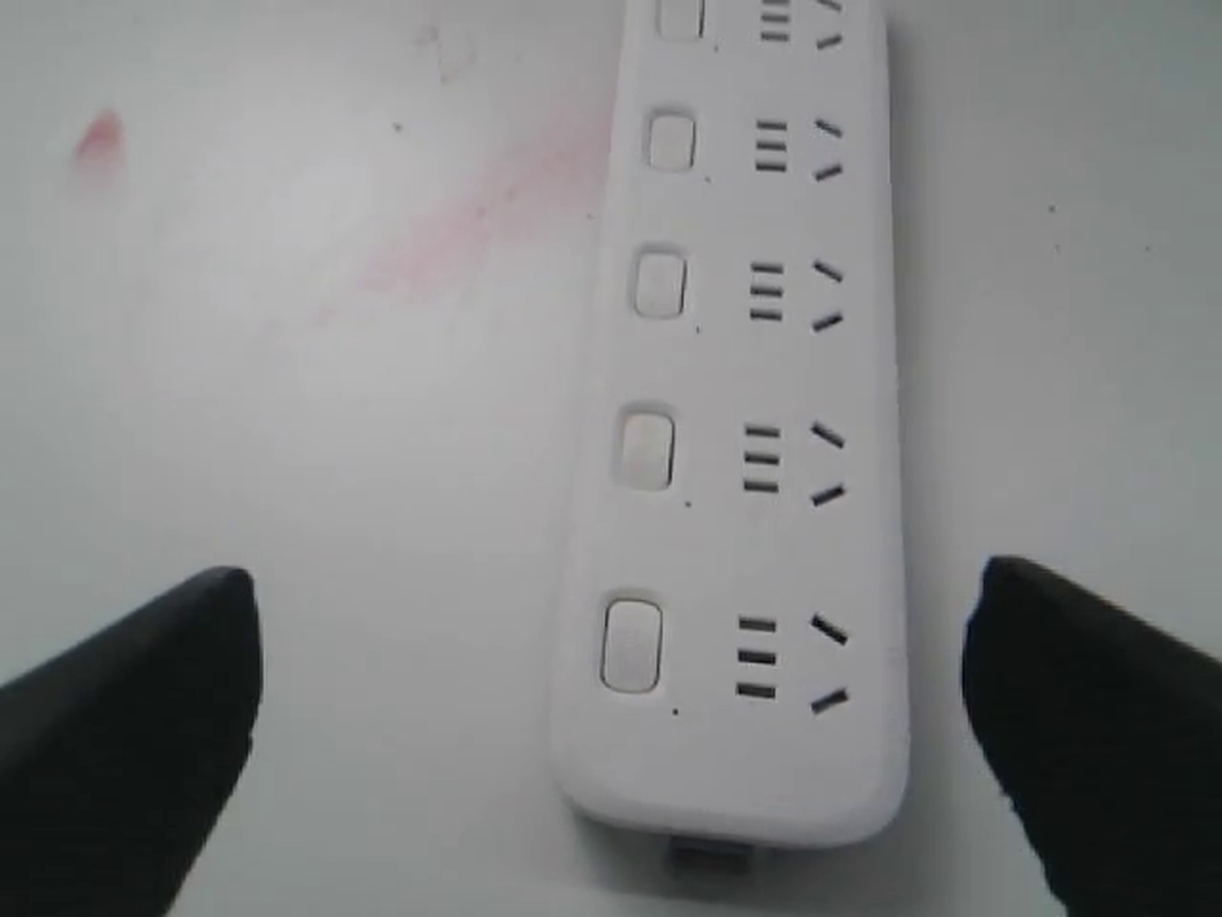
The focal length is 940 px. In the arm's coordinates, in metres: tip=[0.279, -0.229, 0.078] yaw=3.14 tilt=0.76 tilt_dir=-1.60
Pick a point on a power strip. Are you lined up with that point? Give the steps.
Power strip: at (732, 698)
Going straight down, the gripper lands at: (607, 718)
Offset right in the image ≈ 0.024 m
Offset up in the image ≈ 0.004 m
Image right, in the arm's axes = (cos(yaw), sin(yaw)) = (cos(3.14), sin(3.14)) = (-1.000, 0.002)
Image up, in the arm's axes = (-sin(yaw), cos(yaw)) = (-0.002, -1.000)
Move = offset right × image right + offset up × image up = 0.024 × (-1.000, 0.002) + 0.004 × (-0.002, -1.000) = (-0.024, -0.004) m
Goal = tip + move = (0.279, -0.229) + (-0.024, -0.004) = (0.255, -0.233) m
Length of the move = √((-0.024)² + (-0.004)²) = 0.024 m
Lined up (within 0.02 m)? 0.024 ≥ 0.02, so no
